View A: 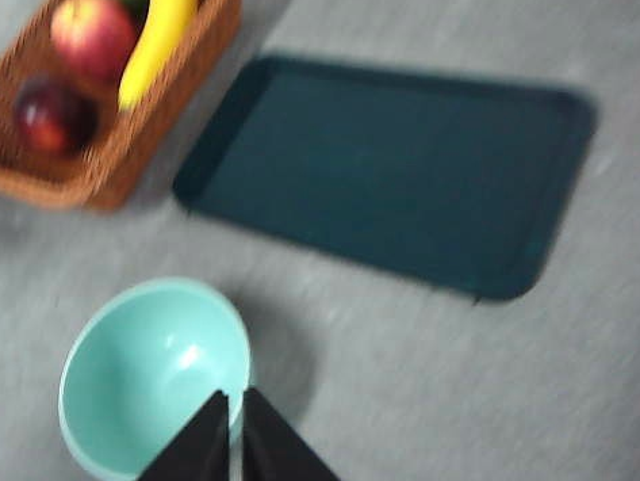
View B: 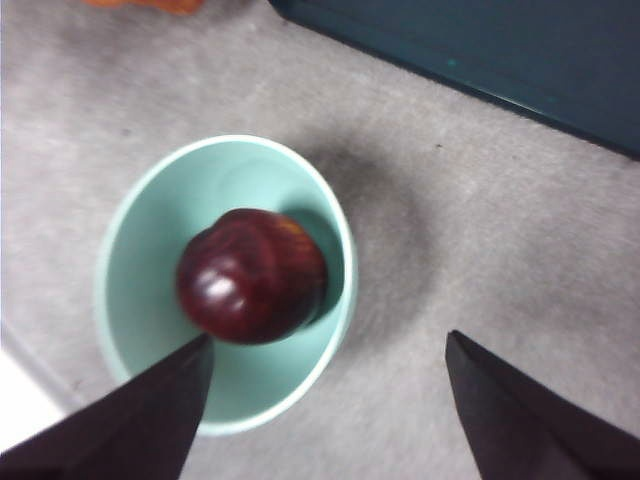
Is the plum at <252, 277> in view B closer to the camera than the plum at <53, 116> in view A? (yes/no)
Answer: yes
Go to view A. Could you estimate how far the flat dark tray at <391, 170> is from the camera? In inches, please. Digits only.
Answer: 16.5
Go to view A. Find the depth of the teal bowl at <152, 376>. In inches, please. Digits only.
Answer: 15.7
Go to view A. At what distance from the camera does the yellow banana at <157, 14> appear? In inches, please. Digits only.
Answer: 20.2
